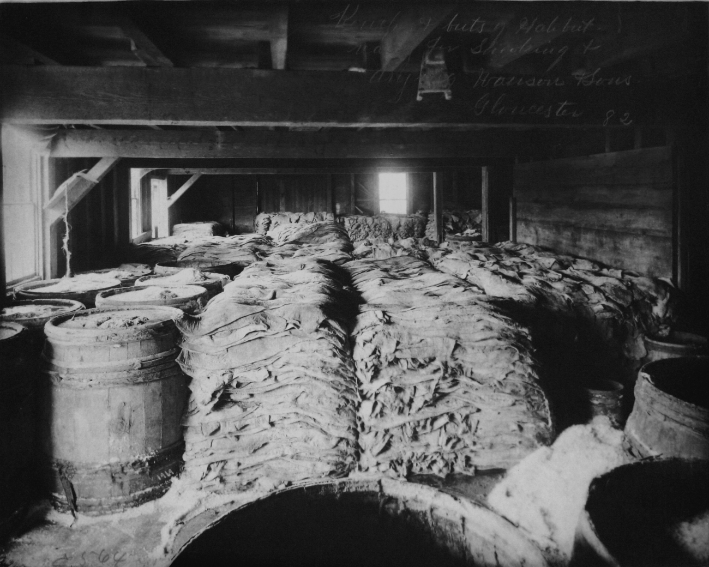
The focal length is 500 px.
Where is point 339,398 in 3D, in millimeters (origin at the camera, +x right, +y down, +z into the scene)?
(-95, 733, 3166)

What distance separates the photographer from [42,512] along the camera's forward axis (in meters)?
3.22

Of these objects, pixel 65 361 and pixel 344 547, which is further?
pixel 65 361

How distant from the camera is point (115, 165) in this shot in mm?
8031

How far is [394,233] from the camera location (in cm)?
1756

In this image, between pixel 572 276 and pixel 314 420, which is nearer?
pixel 314 420

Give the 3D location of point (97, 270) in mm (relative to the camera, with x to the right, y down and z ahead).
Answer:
(-3429, -179, 6660)

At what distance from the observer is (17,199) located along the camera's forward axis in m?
5.80

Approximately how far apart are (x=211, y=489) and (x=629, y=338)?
12.1 feet

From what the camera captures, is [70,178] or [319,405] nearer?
[319,405]

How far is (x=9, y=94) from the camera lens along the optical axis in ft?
10.8

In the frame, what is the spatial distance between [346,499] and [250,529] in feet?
1.12

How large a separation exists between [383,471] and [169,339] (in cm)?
164

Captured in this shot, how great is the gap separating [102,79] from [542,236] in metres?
6.07

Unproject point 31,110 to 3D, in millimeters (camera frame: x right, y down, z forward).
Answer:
(-2148, -1151, 3312)

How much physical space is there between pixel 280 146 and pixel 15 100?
12.4 feet

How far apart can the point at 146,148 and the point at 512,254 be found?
4.91 meters

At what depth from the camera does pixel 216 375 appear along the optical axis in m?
3.20

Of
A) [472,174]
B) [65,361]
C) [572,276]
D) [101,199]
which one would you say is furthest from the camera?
[472,174]

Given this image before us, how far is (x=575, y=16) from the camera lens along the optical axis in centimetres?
306

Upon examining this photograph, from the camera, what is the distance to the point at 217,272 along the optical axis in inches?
245

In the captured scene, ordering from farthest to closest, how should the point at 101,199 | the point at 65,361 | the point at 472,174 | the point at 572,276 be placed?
1. the point at 472,174
2. the point at 101,199
3. the point at 572,276
4. the point at 65,361

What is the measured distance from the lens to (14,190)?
575cm
